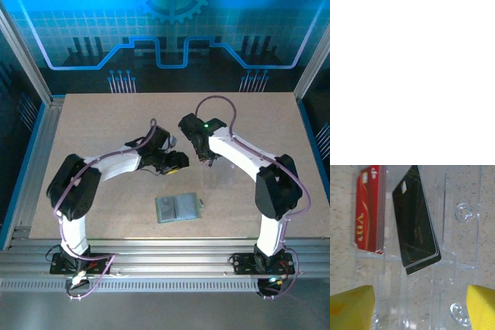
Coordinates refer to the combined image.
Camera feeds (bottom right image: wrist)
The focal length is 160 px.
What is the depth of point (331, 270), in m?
0.18
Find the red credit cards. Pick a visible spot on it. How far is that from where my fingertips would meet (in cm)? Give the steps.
Where the fingertips would meet: at (420, 293), depth ≈ 9.3 cm
Red credit cards: at (370, 222), depth ≈ 15.6 cm
Ahead = object depth - fingertip depth = 15.6 - 9.3 = 6.3 cm
Right of the fingertips ≈ -4.8 cm
Down from the fingertips ≈ -4.6 cm
Distance = sqrt(ahead^2 + right^2 + down^2) = sqrt(6.3^2 + (-4.8)^2 + (-4.6)^2) = 9.2 cm
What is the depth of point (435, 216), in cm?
23.2
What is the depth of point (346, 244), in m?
0.19
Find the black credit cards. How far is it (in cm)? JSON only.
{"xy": [416, 233], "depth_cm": 13.6}
